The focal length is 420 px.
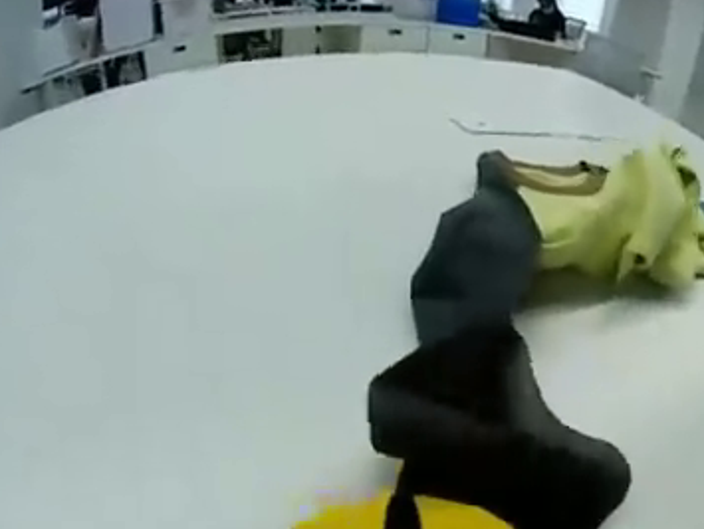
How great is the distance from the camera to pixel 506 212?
0.250 metres

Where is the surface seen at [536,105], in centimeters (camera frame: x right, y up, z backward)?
(30.0, 27.8, -62.3)

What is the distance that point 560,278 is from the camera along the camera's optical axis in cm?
26.1

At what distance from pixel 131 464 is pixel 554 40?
3.252 m

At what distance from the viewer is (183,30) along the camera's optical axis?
1.817m

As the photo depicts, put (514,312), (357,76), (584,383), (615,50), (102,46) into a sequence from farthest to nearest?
(615,50)
(102,46)
(357,76)
(514,312)
(584,383)

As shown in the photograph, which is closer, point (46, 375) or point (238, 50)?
point (46, 375)

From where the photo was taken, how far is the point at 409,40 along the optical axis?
218.0 cm

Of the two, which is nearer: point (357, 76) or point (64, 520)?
point (64, 520)

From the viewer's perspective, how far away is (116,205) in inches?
14.48

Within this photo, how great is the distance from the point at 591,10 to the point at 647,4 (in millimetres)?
1020

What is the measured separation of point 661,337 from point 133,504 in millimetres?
317

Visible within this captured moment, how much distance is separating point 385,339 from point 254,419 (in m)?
0.080

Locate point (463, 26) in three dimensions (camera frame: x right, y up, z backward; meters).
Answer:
(0.638, 1.515, -2.252)

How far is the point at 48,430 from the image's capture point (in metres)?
0.177

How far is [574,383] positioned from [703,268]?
20.6cm

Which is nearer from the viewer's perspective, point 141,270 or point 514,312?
point 514,312

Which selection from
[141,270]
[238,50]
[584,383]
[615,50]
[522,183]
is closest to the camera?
[584,383]

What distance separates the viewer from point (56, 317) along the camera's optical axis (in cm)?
25.4

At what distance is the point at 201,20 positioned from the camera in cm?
182.7

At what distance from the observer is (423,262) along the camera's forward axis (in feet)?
0.816

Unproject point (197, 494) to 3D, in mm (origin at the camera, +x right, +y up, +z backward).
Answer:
(-70, -96, -153)

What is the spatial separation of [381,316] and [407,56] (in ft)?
2.860
